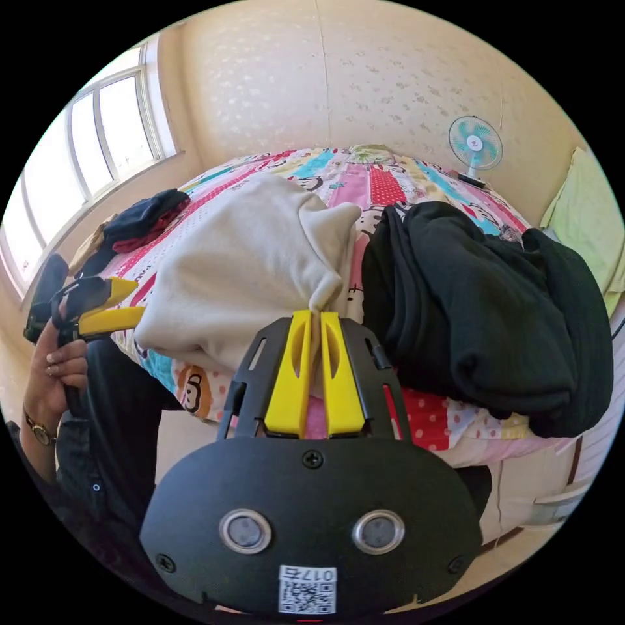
From the camera's viewpoint, is the surface at (409, 466) closer in than the surface at (458, 306)? True or false?
true
What's the distance from my viewpoint to the surface at (422, 405)? In centimetres, please.
14.2 cm
What's the z-distance of the surface at (269, 368) from the camera? In centimetres, please.
7.9 cm
How far into the scene is the surface at (293, 331), counting from the camera? In centimetres, please.
10.0 cm
